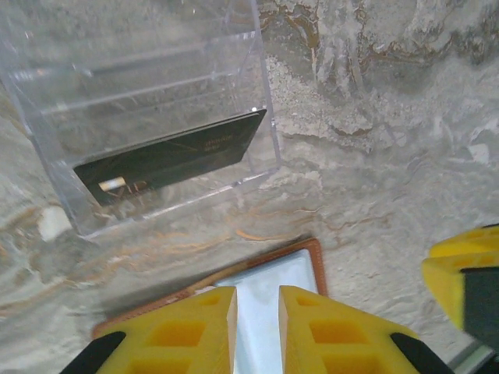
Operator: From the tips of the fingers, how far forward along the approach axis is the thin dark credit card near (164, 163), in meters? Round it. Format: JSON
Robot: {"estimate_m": 0.07}
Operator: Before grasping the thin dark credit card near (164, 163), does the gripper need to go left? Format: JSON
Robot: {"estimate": true}
